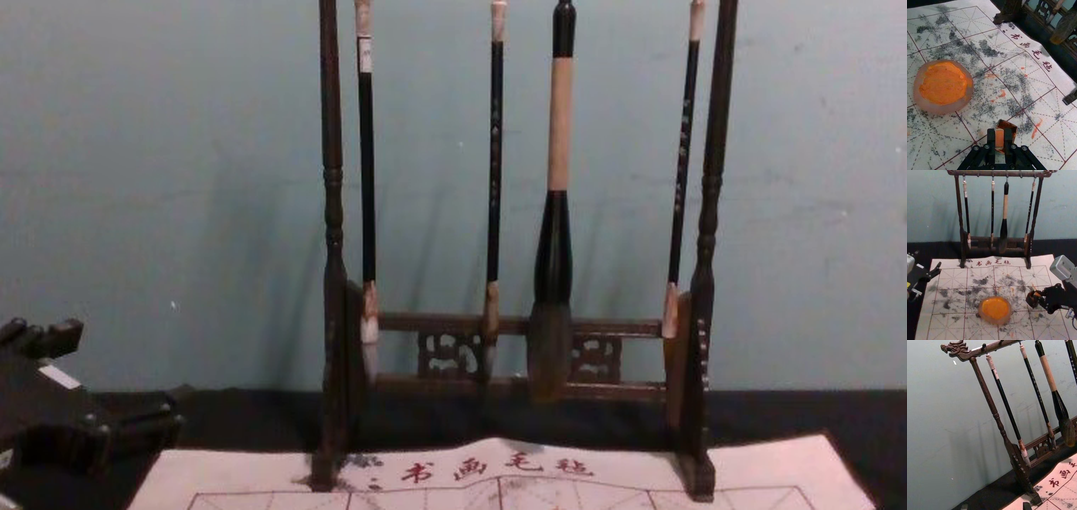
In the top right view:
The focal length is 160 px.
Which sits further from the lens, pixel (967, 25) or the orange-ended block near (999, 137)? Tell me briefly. Pixel (967, 25) is deeper.
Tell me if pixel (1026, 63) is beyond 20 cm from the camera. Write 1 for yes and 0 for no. 1
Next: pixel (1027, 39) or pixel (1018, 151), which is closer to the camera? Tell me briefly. Pixel (1018, 151) is nearer.
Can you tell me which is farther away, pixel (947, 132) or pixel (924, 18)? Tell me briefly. Pixel (924, 18) sits farther back.
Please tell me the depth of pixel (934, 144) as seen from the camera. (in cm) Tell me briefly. 21.2 cm, roughly.
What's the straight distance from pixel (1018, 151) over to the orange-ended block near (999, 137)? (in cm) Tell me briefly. Somewhere around 2.7 cm.
